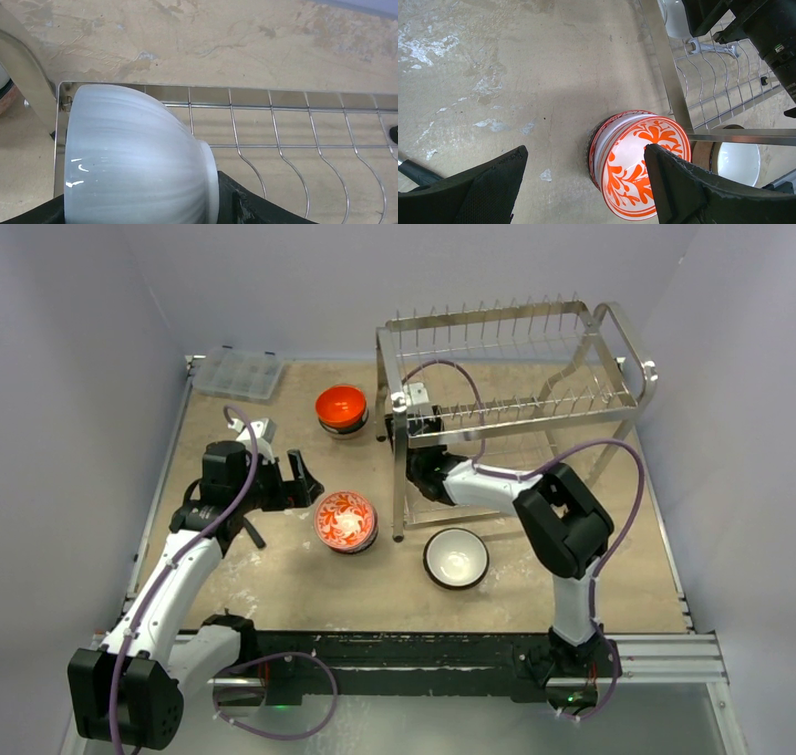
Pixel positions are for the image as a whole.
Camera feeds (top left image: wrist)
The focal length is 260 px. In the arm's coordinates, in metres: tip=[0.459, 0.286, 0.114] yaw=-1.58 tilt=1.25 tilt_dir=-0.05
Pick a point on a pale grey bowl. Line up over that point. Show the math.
Pale grey bowl: at (129, 158)
Where the gripper would land: (157, 176)
Offset right in the image ≈ -0.017 m
Offset up in the image ≈ -0.005 m (measured parallel to the ground, though from here the point appears above the landing spot)
Image right, in the arm's axes = (cos(yaw), sin(yaw)) = (cos(-1.58), sin(-1.58)) = (-0.009, -1.000)
Image up, in the arm's axes = (-sin(yaw), cos(yaw)) = (1.000, -0.009)
Move = offset right * image right + offset up * image up = -0.017 * (-0.009, -1.000) + (-0.005) * (1.000, -0.009) = (-0.005, 0.017) m
New position = tip + move = (0.459, 0.286) + (-0.005, 0.017) = (0.454, 0.303) m
Distance to move = sqrt((-0.005)^2 + 0.017^2) = 0.018 m
Lined up already (within 0.02 m)? 0.018 < 0.02, so yes
